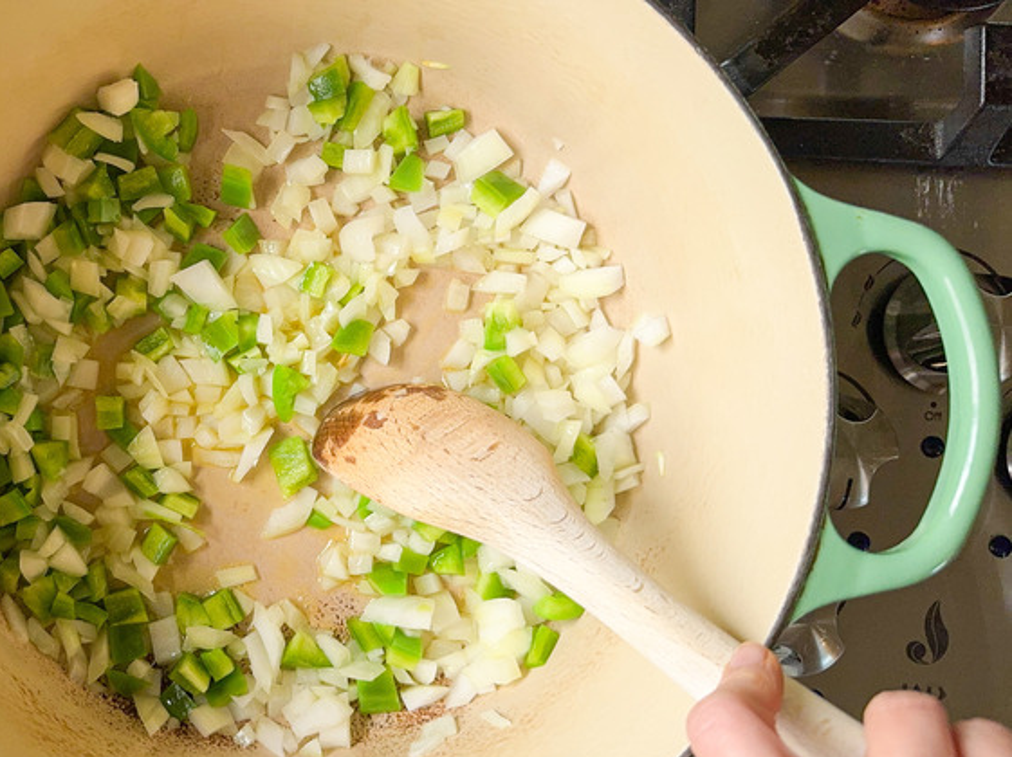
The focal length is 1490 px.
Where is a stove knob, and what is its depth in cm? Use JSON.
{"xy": [857, 446], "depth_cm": 42.4}
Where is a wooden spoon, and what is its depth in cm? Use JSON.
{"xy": [547, 536], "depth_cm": 38.8}
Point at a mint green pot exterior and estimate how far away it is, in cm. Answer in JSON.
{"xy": [832, 238], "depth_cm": 37.2}
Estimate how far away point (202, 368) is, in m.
0.458
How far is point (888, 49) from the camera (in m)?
0.443
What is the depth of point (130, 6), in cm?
42.3
